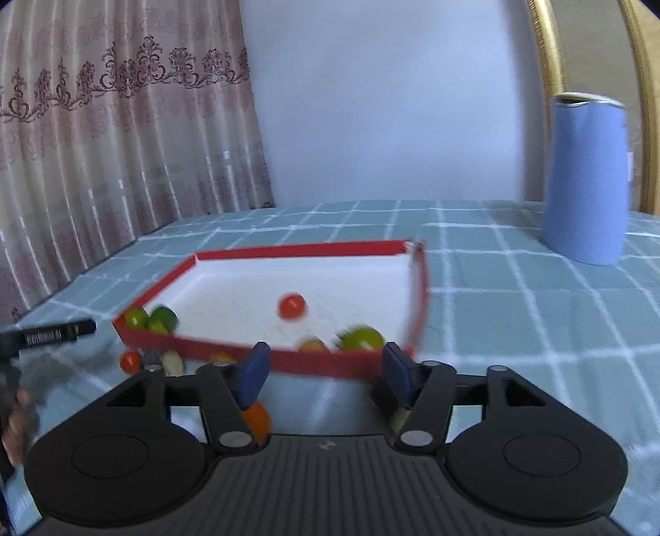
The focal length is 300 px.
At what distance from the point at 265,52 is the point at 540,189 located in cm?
126.7

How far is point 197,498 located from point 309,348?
18.7cm

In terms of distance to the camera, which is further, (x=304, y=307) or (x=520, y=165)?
(x=520, y=165)

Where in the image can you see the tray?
[420, 285]

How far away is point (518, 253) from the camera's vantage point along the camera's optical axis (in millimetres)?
359

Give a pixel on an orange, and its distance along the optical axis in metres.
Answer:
(256, 419), 0.169 metres

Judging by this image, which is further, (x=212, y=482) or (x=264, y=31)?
(x=264, y=31)

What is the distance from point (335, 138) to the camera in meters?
1.165

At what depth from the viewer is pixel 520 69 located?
0.674 meters

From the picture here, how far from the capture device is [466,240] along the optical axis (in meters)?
0.419

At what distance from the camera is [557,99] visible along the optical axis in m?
0.275

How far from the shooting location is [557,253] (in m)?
0.344

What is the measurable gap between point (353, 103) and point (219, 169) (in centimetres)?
65.4

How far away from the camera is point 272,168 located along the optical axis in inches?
55.07

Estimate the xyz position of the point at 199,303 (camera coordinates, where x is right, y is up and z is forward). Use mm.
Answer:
(-158, -35, 360)

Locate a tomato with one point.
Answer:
(291, 306)

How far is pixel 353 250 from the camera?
37.8 cm

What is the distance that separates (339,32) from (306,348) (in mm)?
1222

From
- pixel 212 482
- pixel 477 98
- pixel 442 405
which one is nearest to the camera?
pixel 212 482

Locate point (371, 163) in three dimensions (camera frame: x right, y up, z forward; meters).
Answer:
(0.174, 0.430, 1.139)
